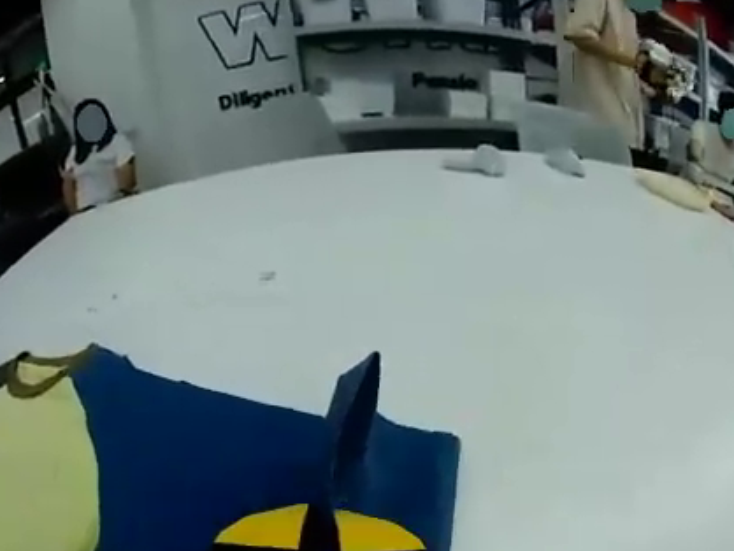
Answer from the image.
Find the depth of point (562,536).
Estimated at 13.8 centimetres.

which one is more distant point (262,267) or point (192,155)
Point (192,155).

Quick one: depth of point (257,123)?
The camera is 227.7 centimetres from point (257,123).

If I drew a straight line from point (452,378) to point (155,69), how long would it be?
Roughly 261.3 centimetres.

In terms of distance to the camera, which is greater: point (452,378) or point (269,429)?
I'd go with point (452,378).

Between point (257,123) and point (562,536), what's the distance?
Approximately 256.7 centimetres.

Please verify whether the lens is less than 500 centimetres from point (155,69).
yes

